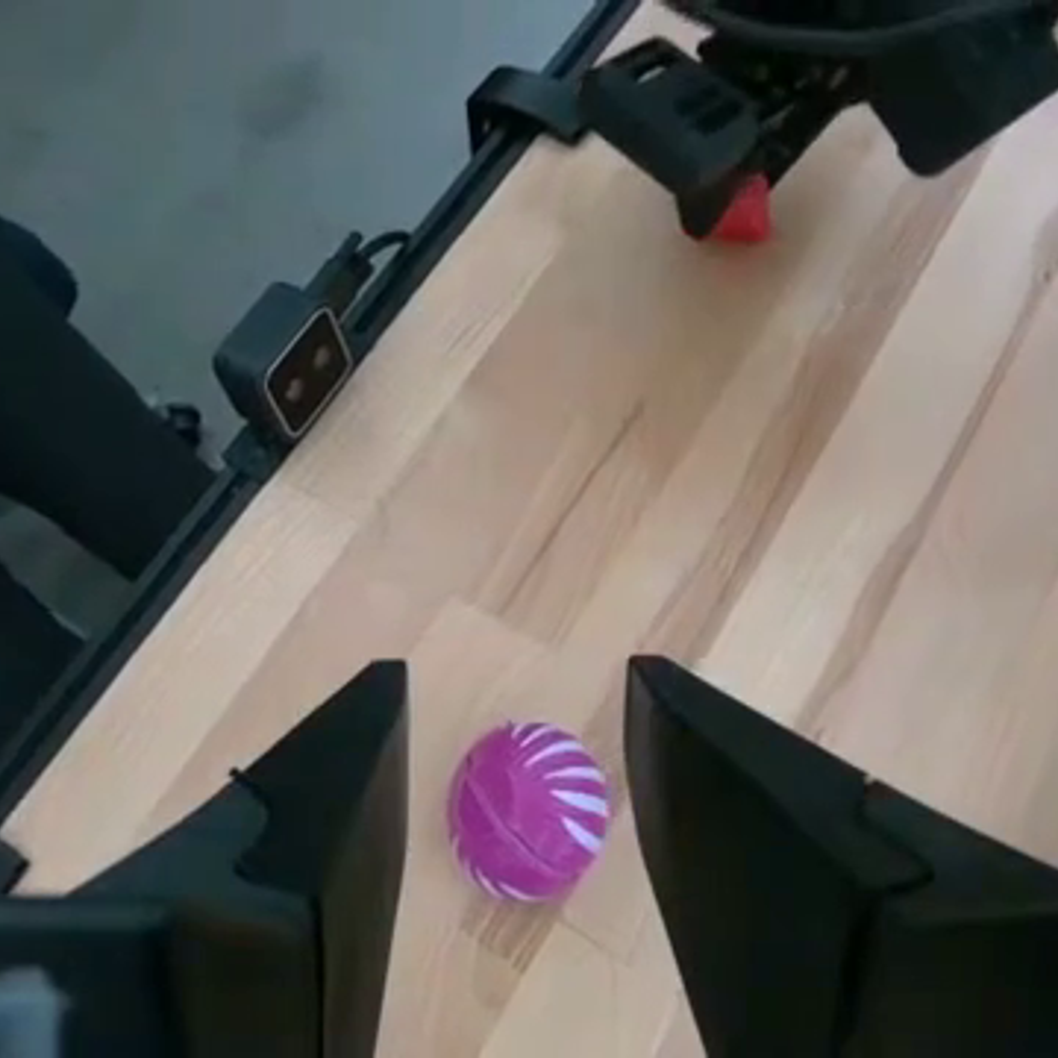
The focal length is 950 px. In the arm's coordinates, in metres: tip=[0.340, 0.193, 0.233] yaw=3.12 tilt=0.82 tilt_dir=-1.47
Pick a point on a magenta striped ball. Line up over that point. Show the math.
Magenta striped ball: pixel (530, 780)
Going straight down, the gripper lands at: (532, 881)
Error right in the image: about 0.000 m
Error up in the image: about 0.028 m
Image right, in the arm's axes = (cos(yaw), sin(yaw)) = (cos(3.12), sin(3.12)) = (-1.000, 0.022)
Image up, in the arm's axes = (-sin(yaw), cos(yaw)) = (-0.022, -1.000)
Move = error right * image right + error up * image up = 0.000 * (-1.000, 0.022) + 0.028 * (-0.022, -1.000) = (-0.001, -0.028) m
Target = tip + move = (0.340, 0.193) + (-0.001, -0.028) = (0.339, 0.165) m
Length of the move = sqrt((-0.001)^2 + (-0.028)^2) = 0.028 m
Lined up before the move (within 0.02 m)? 0.028 >= 0.02, so no
